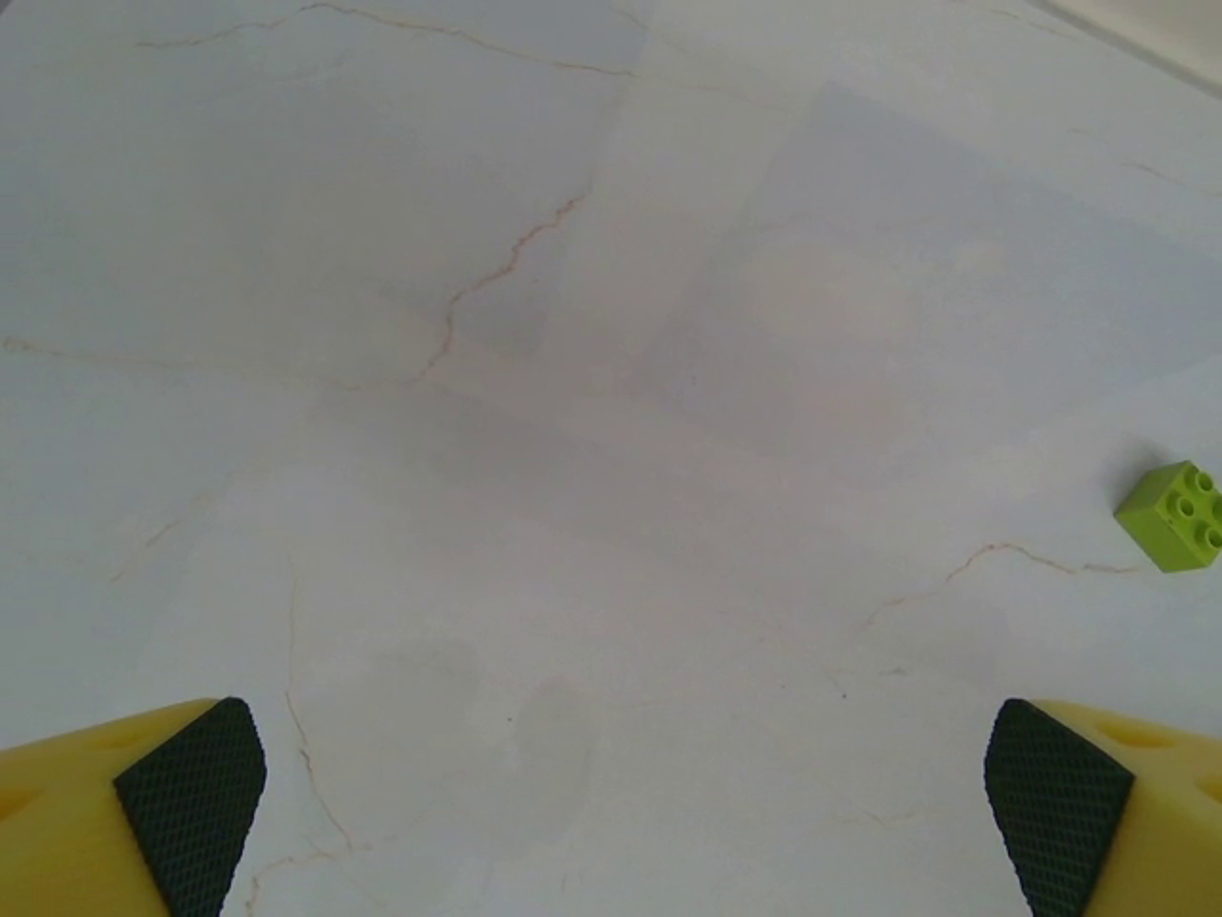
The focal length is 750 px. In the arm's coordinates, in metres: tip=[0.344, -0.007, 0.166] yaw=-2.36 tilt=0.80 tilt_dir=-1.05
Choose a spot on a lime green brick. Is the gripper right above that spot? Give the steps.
Lime green brick: at (1169, 514)
Where the gripper would land: (499, 716)
Error right in the image ≈ 0.256 m
Error up in the image ≈ 0.071 m
Image right, in the arm's axes = (cos(yaw), sin(yaw)) = (cos(-2.36), sin(-2.36)) = (-0.710, -0.704)
Image up, in the arm's axes = (-sin(yaw), cos(yaw)) = (0.704, -0.710)
Move = error right × image right + error up × image up = 0.256 × (-0.710, -0.704) + 0.071 × (0.704, -0.710) = (-0.132, -0.231) m
Target = tip + move = (0.344, -0.007) + (-0.132, -0.231) = (0.212, -0.238) m
Length of the move = √((-0.132)² + (-0.231)²) = 0.266 m
Lined up (within 0.02 m)? 0.266 ≥ 0.02, so no
